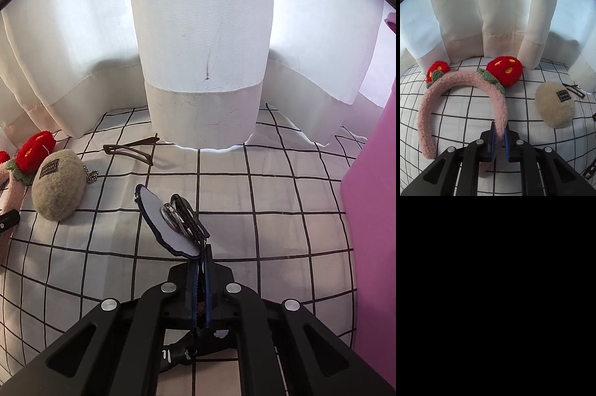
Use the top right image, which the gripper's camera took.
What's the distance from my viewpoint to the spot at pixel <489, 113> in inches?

5.5 inches.

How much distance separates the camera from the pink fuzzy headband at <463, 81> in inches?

5.9 inches.

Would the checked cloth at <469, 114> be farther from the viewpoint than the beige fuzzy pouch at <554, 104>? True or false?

True.

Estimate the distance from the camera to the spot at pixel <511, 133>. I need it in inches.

3.7 inches.

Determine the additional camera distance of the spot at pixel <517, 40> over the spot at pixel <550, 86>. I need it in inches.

1.3 inches.

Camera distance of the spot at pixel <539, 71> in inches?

7.3 inches.

